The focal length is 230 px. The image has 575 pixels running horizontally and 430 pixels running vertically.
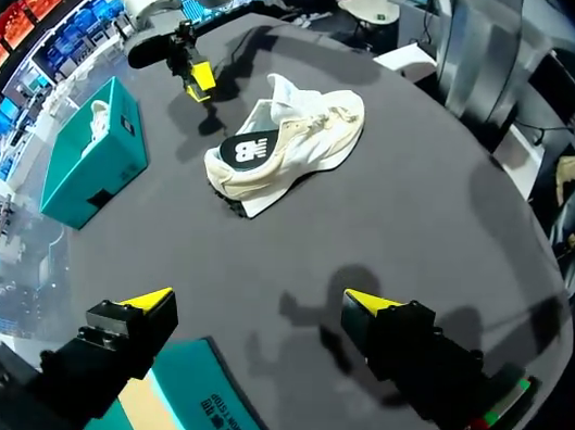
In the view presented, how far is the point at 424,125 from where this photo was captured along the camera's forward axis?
363mm

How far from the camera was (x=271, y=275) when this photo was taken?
12.66 inches

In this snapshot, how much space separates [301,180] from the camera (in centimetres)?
36.8

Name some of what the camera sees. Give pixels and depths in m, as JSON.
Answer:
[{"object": "shoe", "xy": [288, 138], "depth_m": 0.282}]

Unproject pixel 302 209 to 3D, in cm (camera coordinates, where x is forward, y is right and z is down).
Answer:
(35.0, 2.3, -0.9)

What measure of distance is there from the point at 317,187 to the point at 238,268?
17.5 cm

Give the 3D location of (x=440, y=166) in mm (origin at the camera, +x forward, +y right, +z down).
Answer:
(329, 268, -81)

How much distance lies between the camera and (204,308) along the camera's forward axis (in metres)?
0.318

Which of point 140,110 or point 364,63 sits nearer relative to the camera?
point 364,63

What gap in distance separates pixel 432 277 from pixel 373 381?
0.549ft

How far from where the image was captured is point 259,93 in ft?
1.532

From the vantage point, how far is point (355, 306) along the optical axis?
0.092 metres

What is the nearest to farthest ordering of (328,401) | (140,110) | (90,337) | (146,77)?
(90,337) < (328,401) < (140,110) < (146,77)

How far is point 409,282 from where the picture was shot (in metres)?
0.281

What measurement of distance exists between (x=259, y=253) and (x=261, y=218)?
0.181 ft

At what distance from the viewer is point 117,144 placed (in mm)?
362

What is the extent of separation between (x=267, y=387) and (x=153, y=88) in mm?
873
